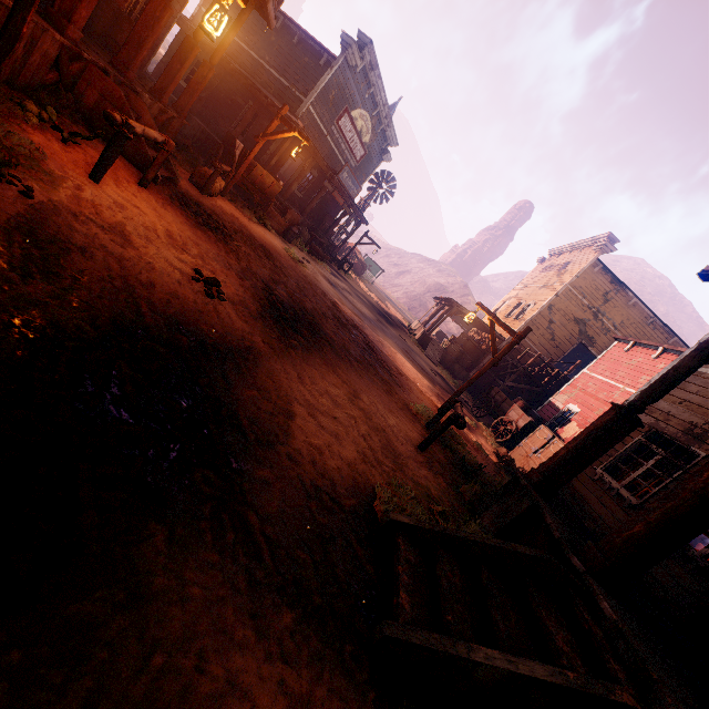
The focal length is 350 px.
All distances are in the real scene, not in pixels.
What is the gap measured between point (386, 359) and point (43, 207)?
8437 millimetres

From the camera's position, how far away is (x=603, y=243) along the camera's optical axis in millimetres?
21047

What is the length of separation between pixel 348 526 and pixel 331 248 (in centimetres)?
2449

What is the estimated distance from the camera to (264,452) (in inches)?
115

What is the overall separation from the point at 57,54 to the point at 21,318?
5897 millimetres

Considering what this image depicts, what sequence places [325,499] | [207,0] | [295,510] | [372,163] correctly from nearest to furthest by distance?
[295,510], [325,499], [207,0], [372,163]

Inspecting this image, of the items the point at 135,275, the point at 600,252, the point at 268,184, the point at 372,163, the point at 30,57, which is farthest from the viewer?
the point at 372,163

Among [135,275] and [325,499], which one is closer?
[325,499]

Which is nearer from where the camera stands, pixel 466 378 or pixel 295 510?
pixel 295 510

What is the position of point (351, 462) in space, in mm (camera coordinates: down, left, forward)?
(1200, 31, 3938)

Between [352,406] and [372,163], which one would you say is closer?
[352,406]

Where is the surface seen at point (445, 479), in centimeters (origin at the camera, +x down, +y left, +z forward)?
(207, -152, 589)

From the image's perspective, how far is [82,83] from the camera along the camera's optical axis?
20.0 feet

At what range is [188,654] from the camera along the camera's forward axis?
4.91 ft

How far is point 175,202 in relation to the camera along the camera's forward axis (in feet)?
22.6

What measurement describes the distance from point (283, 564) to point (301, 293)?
24.6 feet

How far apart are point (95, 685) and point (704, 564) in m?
7.47

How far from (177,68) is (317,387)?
9442mm

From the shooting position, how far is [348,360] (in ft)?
23.9

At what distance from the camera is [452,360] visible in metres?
23.5

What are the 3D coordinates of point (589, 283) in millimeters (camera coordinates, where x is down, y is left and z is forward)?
(-4362, -14371, 21641)

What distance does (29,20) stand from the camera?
3.81 meters

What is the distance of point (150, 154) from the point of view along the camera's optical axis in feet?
21.8
